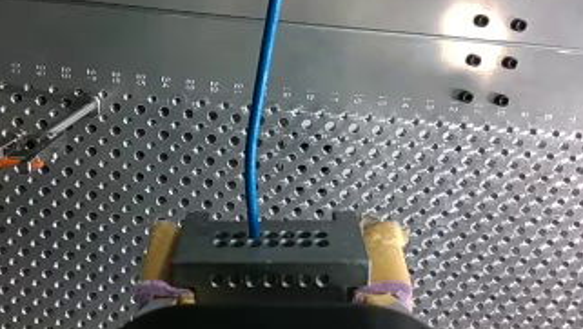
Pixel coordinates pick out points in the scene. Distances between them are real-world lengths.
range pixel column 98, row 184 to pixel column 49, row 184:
41 mm
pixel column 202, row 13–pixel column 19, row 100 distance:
169 mm
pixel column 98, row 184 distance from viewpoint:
466 mm
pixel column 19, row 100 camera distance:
444 mm
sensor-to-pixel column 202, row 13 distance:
429 mm
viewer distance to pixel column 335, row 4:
431 mm
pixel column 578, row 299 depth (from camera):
525 mm
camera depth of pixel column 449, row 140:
471 mm
